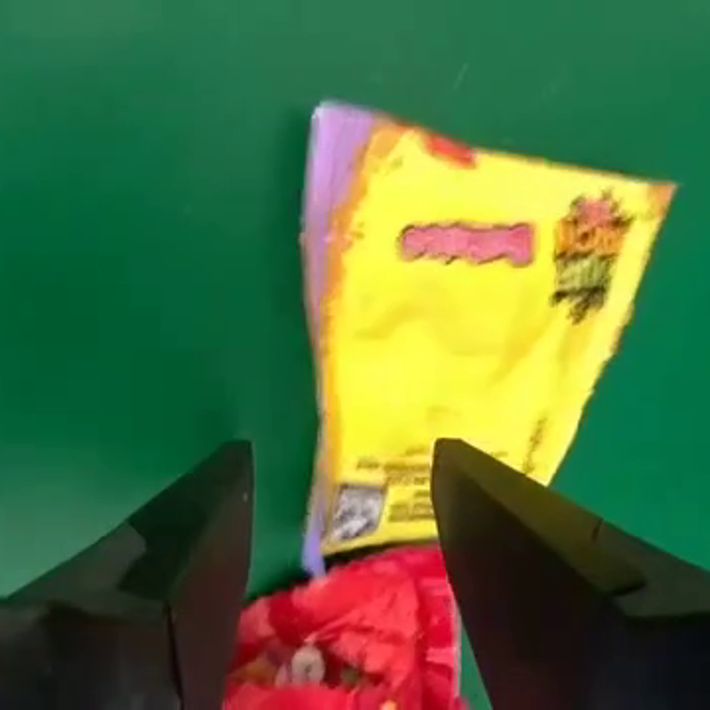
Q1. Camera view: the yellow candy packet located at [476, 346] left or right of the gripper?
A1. right

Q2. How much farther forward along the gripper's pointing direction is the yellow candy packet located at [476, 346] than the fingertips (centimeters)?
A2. 1.1 cm

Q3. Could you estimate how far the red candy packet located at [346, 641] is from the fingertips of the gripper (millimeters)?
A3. 41 mm

